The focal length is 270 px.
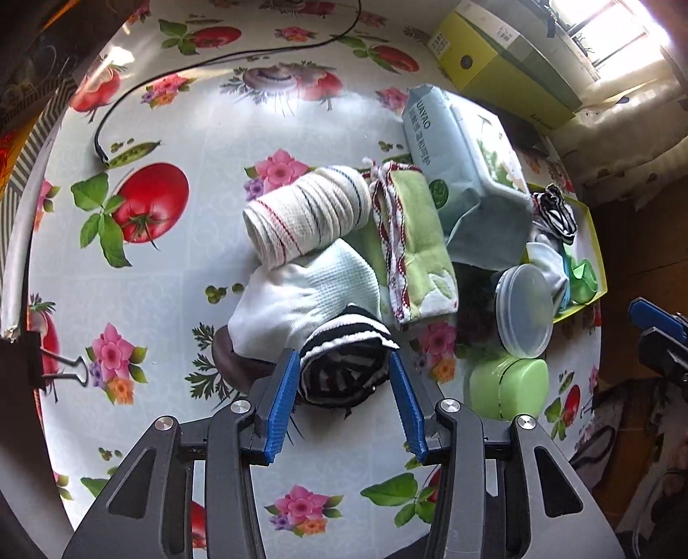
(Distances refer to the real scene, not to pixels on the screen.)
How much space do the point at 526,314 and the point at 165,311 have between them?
0.25 meters

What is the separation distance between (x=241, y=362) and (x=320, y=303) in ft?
0.23

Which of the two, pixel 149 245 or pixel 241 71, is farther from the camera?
pixel 241 71

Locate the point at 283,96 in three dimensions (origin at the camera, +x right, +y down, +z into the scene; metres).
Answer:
(-0.054, -0.178, 0.193)

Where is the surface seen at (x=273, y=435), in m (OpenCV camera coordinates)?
(-0.021, 0.045, 0.070)

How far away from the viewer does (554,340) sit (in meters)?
0.25

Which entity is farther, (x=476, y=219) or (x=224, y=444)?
(x=476, y=219)

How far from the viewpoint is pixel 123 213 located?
142mm

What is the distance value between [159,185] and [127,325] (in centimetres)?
10.5

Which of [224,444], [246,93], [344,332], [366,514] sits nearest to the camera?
[224,444]

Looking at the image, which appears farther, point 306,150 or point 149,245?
point 306,150

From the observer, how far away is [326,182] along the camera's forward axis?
0.14 meters

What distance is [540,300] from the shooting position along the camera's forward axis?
0.16 metres

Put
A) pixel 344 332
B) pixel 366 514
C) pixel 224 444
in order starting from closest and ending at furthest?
pixel 224 444, pixel 344 332, pixel 366 514

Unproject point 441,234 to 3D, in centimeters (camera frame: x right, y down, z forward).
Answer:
(7.0, -3.8, 17.5)

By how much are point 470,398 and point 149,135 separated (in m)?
0.36

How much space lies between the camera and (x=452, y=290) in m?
0.17

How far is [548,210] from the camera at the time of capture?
22.4cm

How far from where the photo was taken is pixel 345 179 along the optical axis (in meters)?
0.15

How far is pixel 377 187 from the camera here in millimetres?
165

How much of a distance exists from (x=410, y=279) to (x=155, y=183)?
0.648ft

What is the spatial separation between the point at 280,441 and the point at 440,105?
24.7cm

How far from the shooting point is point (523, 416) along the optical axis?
0.06m
